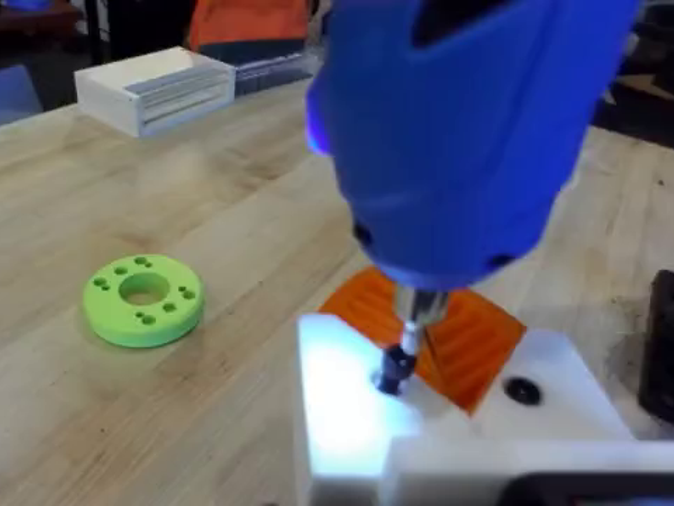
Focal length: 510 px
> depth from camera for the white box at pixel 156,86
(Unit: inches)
25.2
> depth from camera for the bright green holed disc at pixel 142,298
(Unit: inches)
15.8
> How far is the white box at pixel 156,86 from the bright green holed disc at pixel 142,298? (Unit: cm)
34.7
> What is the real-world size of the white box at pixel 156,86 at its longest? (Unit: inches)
8.4
